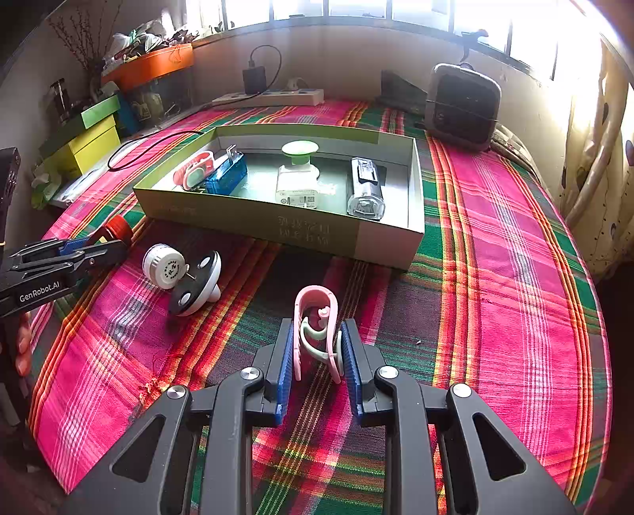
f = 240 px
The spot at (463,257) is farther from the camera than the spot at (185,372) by 47 millimeters.
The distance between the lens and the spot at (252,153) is 266 millimeters.
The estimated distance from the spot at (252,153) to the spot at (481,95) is 343 millimeters.
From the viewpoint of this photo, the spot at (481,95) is 229 millimeters away.
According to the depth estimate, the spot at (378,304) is 140 millimeters from the camera.
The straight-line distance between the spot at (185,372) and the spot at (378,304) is 119 millimeters.
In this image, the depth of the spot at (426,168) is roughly 248 millimeters.
